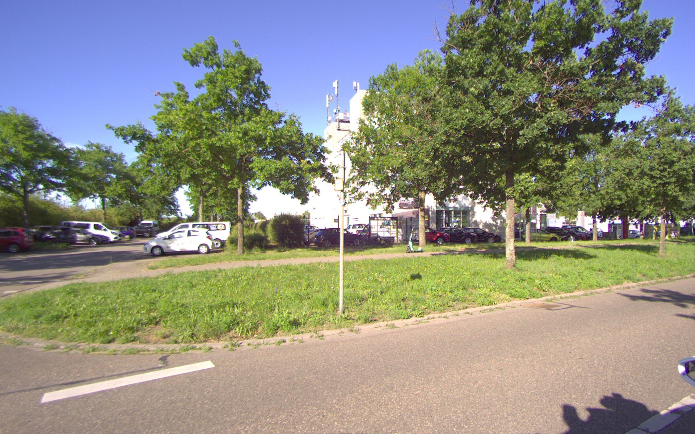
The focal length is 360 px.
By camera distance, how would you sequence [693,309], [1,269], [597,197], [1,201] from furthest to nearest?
[597,197] > [1,201] > [1,269] > [693,309]

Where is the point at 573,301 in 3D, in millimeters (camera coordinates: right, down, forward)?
(4650, 1638, 7423)

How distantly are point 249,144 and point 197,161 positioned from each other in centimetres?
251

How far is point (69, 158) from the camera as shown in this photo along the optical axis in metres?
27.7

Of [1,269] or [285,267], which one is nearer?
[285,267]

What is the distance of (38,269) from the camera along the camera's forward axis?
13.2 meters

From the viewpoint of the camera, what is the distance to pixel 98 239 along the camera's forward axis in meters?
32.0

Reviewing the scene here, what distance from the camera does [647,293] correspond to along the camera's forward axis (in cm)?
834

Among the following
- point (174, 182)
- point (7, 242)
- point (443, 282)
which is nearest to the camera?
point (443, 282)

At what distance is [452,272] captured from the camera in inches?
427

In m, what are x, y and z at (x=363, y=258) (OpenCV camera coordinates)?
(0.52, 1.48, 14.05)

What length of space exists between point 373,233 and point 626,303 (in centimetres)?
1850

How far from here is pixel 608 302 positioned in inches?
290

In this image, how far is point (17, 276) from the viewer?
11575mm

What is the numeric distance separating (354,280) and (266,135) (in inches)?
299

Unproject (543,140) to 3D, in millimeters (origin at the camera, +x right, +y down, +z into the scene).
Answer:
(6535, -2577, 12041)

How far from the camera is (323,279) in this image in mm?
9435

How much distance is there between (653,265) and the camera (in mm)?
12918

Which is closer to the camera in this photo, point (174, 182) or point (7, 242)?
point (174, 182)

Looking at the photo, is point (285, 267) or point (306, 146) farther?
point (306, 146)

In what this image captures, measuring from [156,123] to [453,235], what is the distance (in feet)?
86.4

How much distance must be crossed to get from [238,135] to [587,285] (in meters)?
13.3

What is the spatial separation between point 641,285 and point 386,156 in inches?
529
